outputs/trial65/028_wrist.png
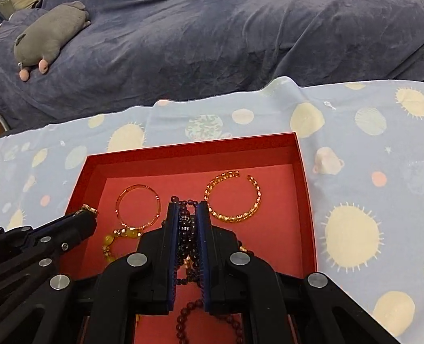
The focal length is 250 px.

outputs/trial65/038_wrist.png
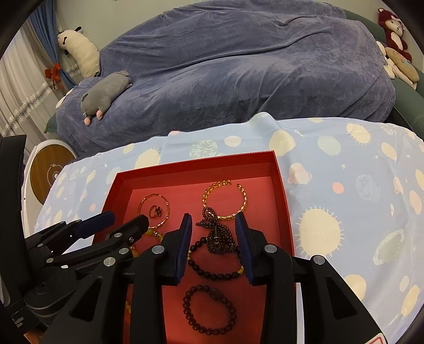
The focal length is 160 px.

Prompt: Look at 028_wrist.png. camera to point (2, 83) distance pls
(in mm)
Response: Point (2, 83) sits about 804mm away.

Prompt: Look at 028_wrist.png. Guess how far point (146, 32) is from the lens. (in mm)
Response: Close to 716mm.

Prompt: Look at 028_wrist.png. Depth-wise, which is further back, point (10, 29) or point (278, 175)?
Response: It's point (10, 29).

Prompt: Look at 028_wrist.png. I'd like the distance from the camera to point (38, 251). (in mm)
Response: It's roughly 103mm from the lens.

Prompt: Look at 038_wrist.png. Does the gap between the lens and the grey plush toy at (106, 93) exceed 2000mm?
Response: no

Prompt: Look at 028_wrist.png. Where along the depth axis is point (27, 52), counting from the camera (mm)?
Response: Roughly 739mm.

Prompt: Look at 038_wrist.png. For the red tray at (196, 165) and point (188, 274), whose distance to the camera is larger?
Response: The red tray at (196, 165).

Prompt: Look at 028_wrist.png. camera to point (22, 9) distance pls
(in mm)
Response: Estimated at 1035mm.

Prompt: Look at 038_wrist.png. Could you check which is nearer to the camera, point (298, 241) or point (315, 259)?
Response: That would be point (315, 259).

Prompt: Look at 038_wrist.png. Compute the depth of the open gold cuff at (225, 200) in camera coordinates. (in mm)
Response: Its depth is about 216mm.

